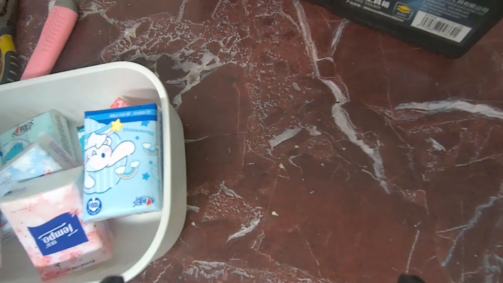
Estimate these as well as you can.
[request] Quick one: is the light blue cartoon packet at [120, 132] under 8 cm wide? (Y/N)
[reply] Y.
